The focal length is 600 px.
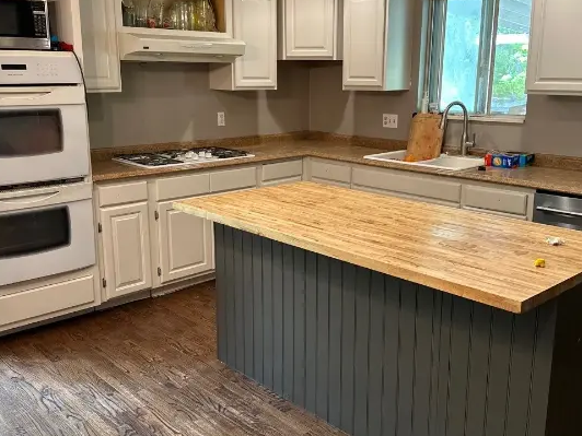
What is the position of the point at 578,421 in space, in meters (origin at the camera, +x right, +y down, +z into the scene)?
(0.96, 0.68, 2.01)

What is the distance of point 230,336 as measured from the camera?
3011 mm

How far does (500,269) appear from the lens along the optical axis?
181 centimetres

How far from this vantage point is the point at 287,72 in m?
5.05

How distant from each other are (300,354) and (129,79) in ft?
8.07

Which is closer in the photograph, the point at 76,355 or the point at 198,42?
the point at 76,355

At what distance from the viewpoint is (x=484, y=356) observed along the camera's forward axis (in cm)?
194

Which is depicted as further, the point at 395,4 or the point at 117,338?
the point at 395,4

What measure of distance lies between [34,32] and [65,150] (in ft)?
2.05

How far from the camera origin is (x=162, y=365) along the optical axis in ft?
10.2

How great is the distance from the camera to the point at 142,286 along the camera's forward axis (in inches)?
152

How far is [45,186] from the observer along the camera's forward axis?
330cm

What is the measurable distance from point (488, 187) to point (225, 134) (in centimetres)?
215

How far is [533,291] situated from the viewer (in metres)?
1.60

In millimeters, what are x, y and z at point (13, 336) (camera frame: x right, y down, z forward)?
(-1567, 668, 3461)

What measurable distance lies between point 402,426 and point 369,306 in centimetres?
46

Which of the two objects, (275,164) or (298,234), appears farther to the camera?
(275,164)

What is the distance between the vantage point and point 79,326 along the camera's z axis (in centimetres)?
360

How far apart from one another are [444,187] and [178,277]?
1820 mm

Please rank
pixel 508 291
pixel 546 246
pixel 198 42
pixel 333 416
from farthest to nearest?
pixel 198 42, pixel 333 416, pixel 546 246, pixel 508 291

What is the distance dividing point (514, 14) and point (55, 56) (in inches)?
113

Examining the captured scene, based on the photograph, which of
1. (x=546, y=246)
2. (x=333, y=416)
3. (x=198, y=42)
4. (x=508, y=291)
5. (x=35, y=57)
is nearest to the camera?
(x=508, y=291)

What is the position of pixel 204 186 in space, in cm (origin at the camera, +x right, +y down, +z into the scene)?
(-57, -21, 400)
